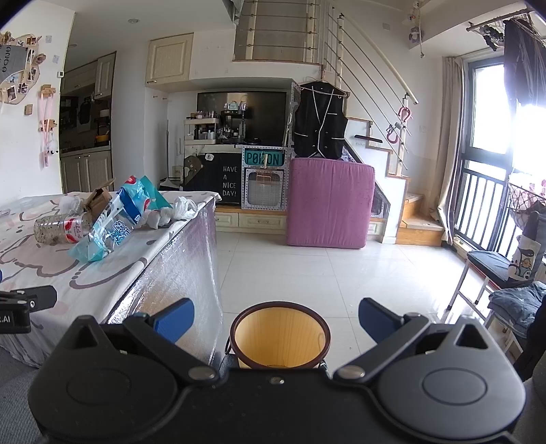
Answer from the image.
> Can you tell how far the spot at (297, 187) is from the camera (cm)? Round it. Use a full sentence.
The range from the camera to the spot at (297, 187) is 211 cm.
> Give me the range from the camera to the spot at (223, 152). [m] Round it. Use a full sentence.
Seen from the camera, the spot at (223, 152) lies at a depth of 2.32 m.
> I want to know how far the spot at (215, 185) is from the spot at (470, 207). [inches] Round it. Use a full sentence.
A straight line from the spot at (215, 185) to the spot at (470, 207) would be 107 in long.
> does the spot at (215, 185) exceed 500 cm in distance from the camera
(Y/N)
N.
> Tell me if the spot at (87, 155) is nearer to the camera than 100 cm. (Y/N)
N.
